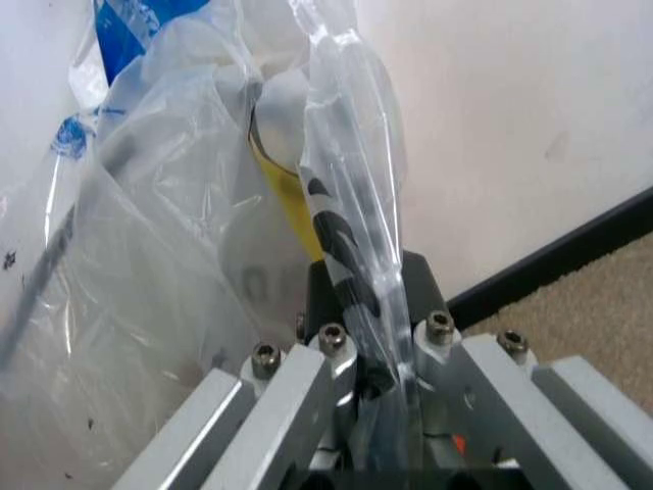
Question: how far away is point (582,216) from the camera in this shot
Options: 452 mm | 1779 mm | 1126 mm | 713 mm
Answer: 452 mm

Question: how far away is point (639,184) from the camera in this shot
Options: 866 mm | 435 mm | 1727 mm
Answer: 435 mm

Question: how far away is point (561,53) from the camera in this shot
Options: 565 mm | 248 mm | 374 mm | 852 mm
Answer: 374 mm

Question: how far away is point (514,190) from the camera in this shot
Options: 1429 mm | 436 mm | 240 mm | 789 mm
Answer: 436 mm

